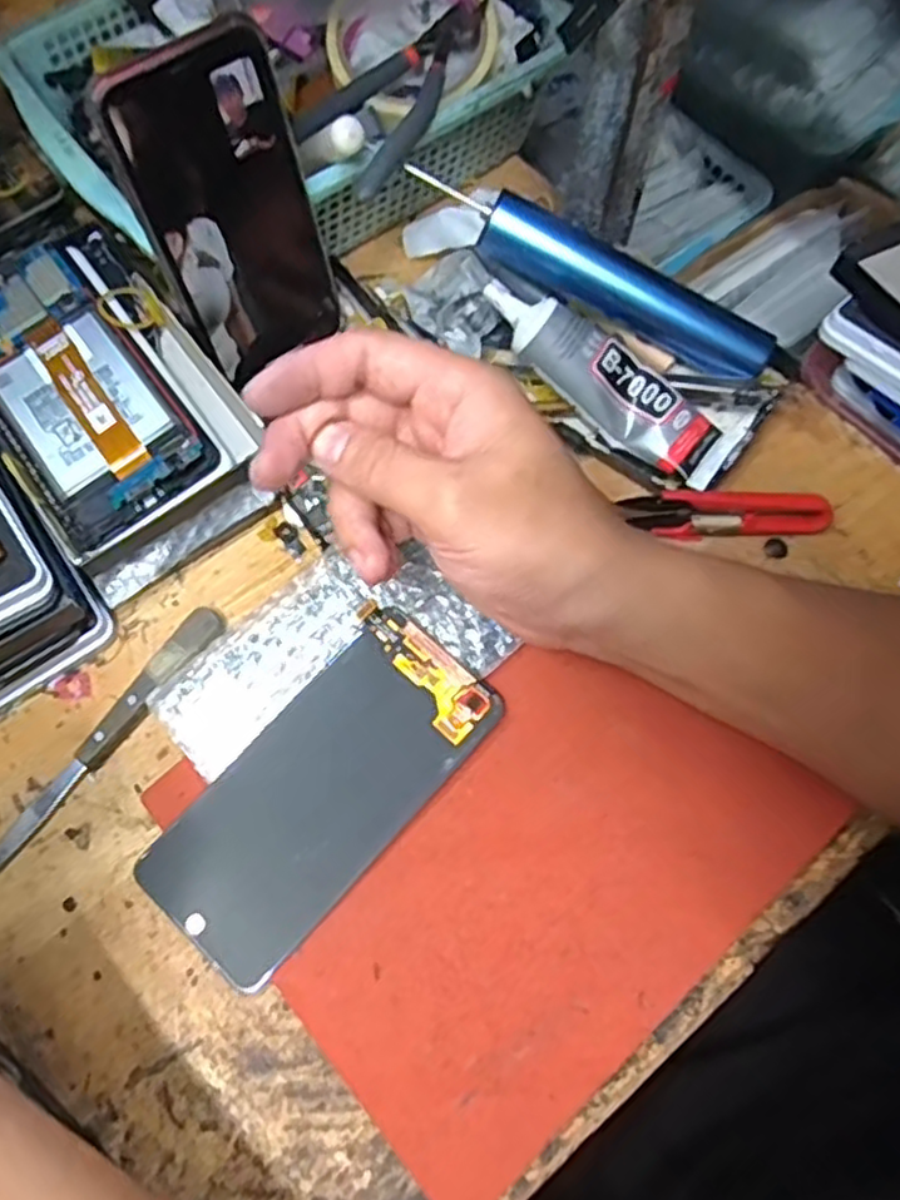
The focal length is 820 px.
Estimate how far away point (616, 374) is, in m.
0.39
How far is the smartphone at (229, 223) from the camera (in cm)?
37.2
